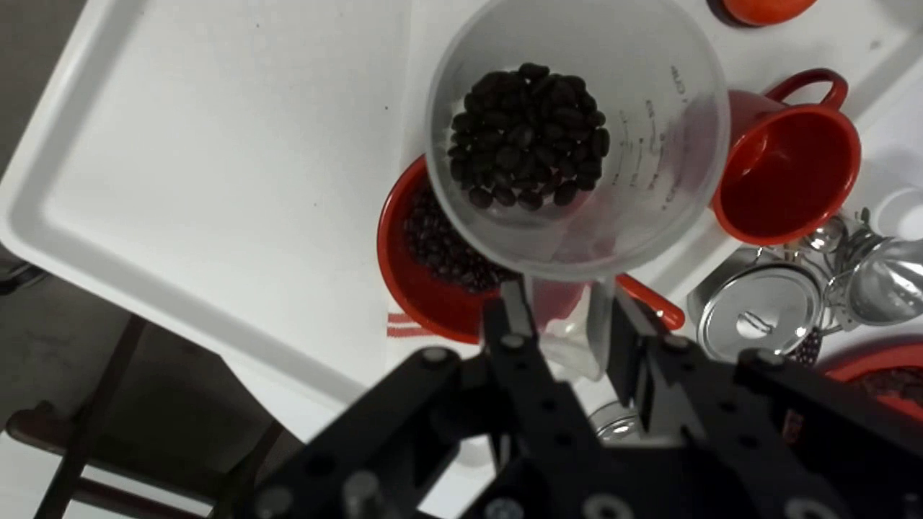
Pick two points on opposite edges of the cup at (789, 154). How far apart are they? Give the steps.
Physical size ≈ 12.2 cm
Opposite edges: (775, 244), (804, 71)
Size in pixels = √((804 − 775)² + (244 − 71)²) = 175 px
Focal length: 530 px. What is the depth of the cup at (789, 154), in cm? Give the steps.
Distance from the camera = focal length × physical size ÷ size in pixels = 530 × 12.2 ÷ 175 = 36.9 cm
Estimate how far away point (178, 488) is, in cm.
111.5
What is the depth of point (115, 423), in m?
1.64
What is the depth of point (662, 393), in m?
0.11
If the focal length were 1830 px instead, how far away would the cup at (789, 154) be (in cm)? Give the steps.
Distance from the camera = focal length × physical size ÷ size in pixels = 1830 × 12.2 ÷ 175 = 127.6 cm
